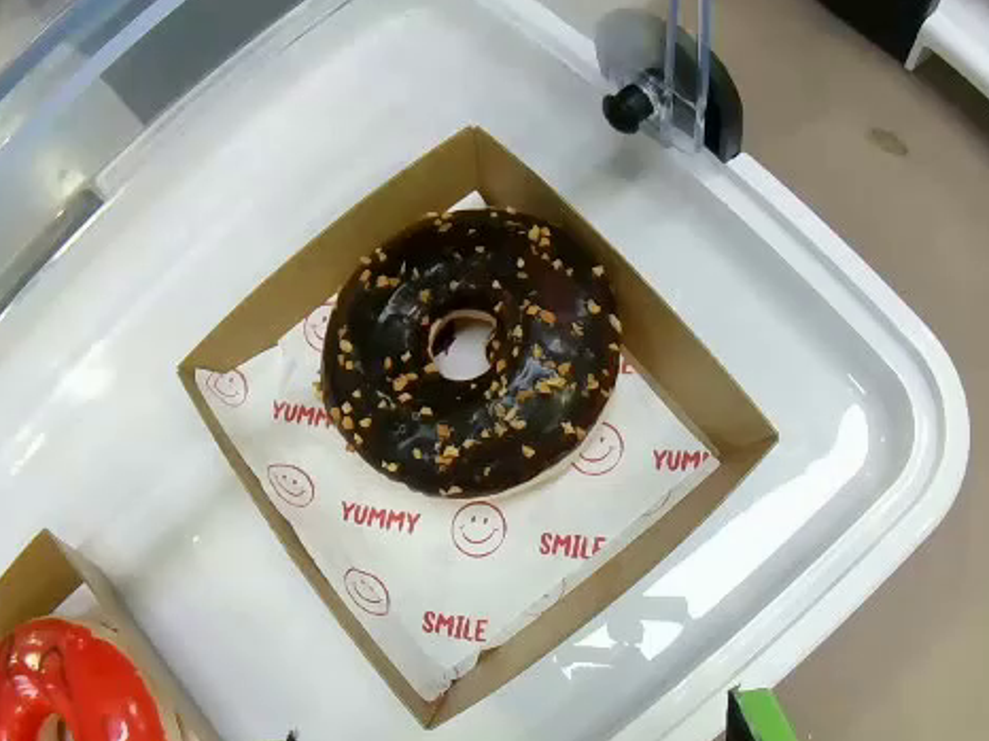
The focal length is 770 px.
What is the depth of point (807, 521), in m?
0.228
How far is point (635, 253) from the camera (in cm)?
24.9
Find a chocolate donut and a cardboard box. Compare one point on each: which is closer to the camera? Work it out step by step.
Chocolate donut: at (455, 438), depth ≈ 21.3 cm
Cardboard box: at (463, 166), depth ≈ 24.2 cm
Depths: 21.3 < 24.2
Answer: chocolate donut
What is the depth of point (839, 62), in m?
0.255
